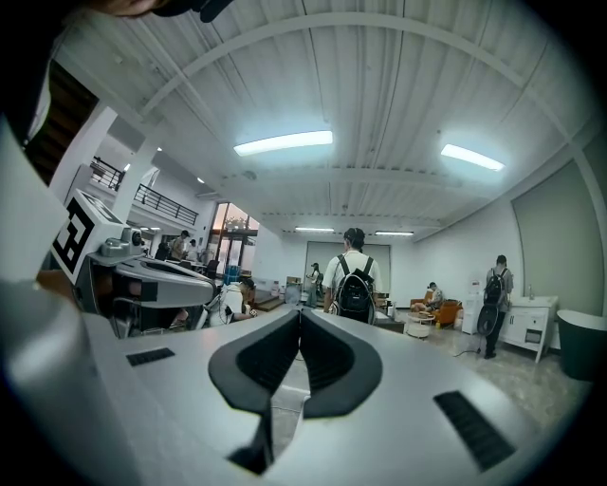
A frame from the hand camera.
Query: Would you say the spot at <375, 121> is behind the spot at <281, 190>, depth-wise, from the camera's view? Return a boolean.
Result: False
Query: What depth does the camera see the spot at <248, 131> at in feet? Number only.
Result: 5.1
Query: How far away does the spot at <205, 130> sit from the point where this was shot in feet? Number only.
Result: 4.8
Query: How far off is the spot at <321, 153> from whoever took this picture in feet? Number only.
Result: 6.3
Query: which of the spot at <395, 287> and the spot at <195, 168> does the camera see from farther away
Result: spot at <395, 287>
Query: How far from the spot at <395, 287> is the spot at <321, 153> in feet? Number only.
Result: 17.0
